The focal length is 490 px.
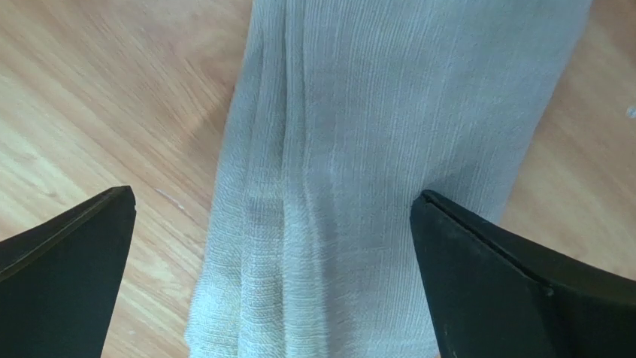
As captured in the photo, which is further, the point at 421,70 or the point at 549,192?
the point at 549,192

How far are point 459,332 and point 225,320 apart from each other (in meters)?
0.094

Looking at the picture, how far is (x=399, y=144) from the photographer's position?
144 millimetres

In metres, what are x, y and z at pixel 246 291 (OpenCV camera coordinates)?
(-0.025, 0.039, 0.170)

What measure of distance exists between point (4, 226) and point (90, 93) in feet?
0.292

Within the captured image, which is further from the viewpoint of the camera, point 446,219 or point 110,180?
point 110,180

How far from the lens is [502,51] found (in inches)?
5.23

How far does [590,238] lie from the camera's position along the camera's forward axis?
0.172 metres

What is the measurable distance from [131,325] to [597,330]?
0.210 metres

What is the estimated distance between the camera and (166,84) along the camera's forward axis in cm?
16.1

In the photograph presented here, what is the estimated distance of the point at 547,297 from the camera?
79mm

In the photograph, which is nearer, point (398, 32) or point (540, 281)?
point (540, 281)

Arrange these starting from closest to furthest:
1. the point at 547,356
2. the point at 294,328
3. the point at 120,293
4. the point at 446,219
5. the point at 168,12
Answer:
1. the point at 547,356
2. the point at 446,219
3. the point at 168,12
4. the point at 294,328
5. the point at 120,293

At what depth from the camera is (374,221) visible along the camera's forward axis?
0.509 feet

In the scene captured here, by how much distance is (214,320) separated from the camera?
0.593 feet

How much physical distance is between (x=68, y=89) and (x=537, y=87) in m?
0.154

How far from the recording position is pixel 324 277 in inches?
6.38

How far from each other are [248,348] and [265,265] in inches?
1.44

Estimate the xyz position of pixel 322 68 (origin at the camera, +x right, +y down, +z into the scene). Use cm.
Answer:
(0.1, -3.1, 13.5)

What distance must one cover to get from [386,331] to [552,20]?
110mm

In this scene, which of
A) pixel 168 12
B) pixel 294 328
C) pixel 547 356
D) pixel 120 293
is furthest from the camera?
pixel 120 293

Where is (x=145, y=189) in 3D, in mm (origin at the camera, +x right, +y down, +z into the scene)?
(-68, 4, 186)

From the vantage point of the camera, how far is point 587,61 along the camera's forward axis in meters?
0.141
